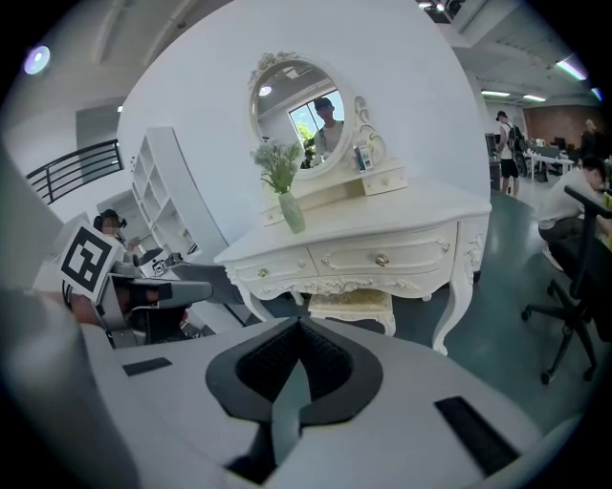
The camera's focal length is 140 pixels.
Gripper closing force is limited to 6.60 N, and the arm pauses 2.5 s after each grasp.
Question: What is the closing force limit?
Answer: The closing force limit is 6.60 N.

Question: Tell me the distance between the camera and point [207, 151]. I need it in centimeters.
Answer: 79.6 centimeters, roughly.

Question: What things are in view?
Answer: A white dressing table with a mirror, a vase of flowers, a stool, white shelves, office chairs and several people are in view.

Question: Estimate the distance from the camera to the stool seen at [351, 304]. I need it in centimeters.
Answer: Looks like 53.8 centimeters.

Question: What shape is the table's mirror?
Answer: The mirror is rounded.

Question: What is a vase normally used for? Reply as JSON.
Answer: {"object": "vase", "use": "holding flowers"}

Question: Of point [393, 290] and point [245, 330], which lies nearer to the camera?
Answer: Point [245, 330] is nearer.

